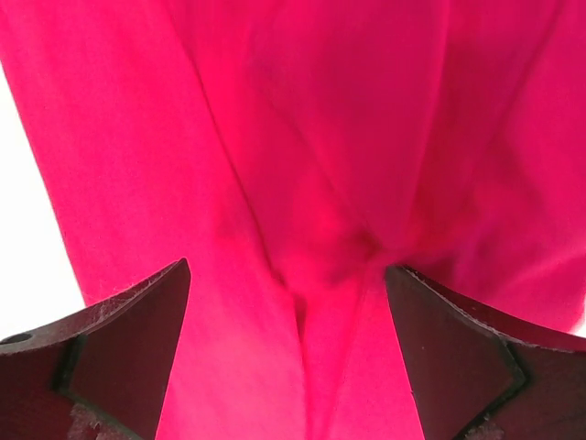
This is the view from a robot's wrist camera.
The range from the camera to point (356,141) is 12.9 cm.
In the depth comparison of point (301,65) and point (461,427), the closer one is point (461,427).
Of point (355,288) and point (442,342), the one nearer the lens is point (442,342).
